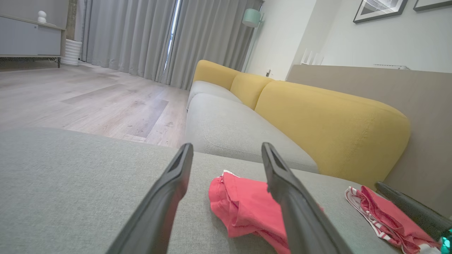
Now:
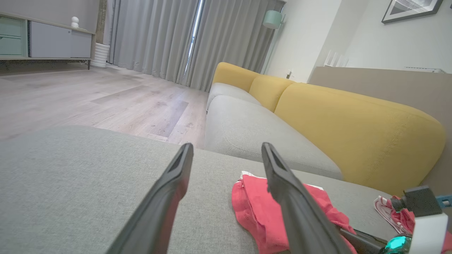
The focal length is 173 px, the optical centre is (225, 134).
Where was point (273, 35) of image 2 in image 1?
[253, 34]
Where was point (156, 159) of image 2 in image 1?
[124, 160]
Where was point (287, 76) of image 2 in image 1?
[267, 74]
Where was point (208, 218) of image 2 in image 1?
[177, 218]
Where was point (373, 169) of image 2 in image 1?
[346, 161]
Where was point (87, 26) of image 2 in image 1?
[56, 22]
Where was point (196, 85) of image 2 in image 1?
[177, 84]
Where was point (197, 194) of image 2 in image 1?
hidden
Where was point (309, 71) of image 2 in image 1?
[287, 69]
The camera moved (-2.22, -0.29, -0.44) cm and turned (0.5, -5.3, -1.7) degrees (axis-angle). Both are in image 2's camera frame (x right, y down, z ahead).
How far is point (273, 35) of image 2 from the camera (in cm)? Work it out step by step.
In image 1: (253, 34)
Lens distortion: small
Without the rotation = (253, 34) rotated by (-0.5, 5.3, 1.7) degrees = (273, 35)
Disparity in x = 273 - 273 = 0 px, too small to triangulate
Estimated depth ≈ 337.8 cm
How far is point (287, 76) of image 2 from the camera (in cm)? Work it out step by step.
In image 1: (267, 74)
Lens distortion: small
Without the rotation = (267, 74) rotated by (-0.5, 5.3, 1.7) degrees = (286, 76)
Disparity in x = 286 - 287 = -1 px, too small to triangulate
Estimated depth ≈ 232.0 cm
